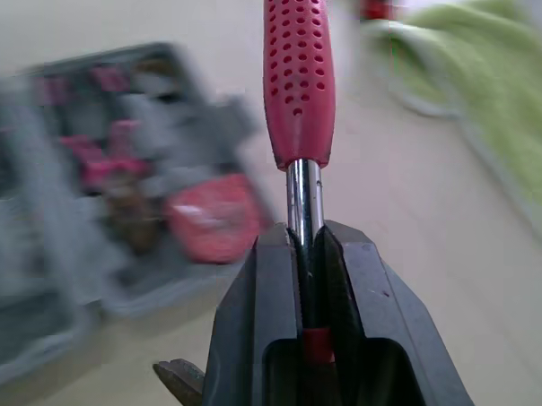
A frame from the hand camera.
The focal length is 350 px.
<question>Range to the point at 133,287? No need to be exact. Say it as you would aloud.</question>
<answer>Twenty-one centimetres</answer>
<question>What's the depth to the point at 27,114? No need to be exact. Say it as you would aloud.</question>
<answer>Twenty-four centimetres</answer>
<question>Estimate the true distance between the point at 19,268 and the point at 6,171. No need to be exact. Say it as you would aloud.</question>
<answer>Six centimetres</answer>
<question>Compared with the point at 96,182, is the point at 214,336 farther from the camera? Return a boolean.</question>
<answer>False</answer>
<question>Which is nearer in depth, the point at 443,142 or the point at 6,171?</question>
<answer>The point at 6,171</answer>
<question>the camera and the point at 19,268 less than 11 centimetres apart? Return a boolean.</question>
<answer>False</answer>
